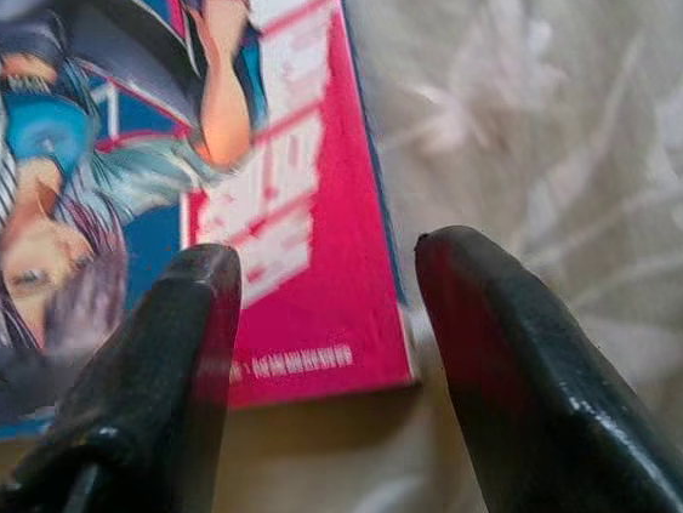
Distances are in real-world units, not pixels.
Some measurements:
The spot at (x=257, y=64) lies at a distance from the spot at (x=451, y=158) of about 6.0 cm.
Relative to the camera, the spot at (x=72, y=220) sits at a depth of 12.5 cm.
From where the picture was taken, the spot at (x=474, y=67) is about 13.6 cm away.
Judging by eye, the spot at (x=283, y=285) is 11.5 cm from the camera.
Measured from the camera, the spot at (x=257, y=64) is 13.4 cm away.
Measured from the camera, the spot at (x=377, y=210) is 11.7 cm away.
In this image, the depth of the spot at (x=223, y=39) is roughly 13.7 cm.
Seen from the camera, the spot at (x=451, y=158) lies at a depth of 12.8 cm.
